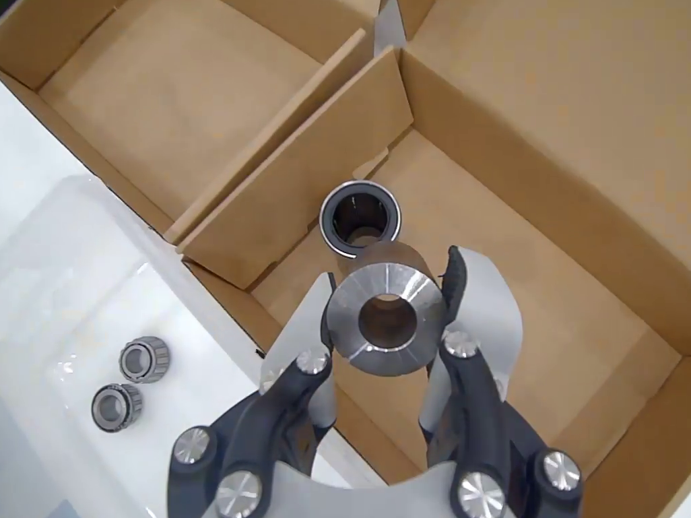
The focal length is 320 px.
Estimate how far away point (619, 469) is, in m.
0.21
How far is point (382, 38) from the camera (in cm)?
22.4
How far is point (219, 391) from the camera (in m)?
0.26
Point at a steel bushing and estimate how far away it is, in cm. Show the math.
Location: (144, 361)
Endpoints: (119, 359), (170, 359)
Size in pixels = 170 - 119 = 51 px
Real size ~ 3.9 cm
Depth = focal length * real size / size in pixels = 320 * 3.9 / 51 = 24.5 cm
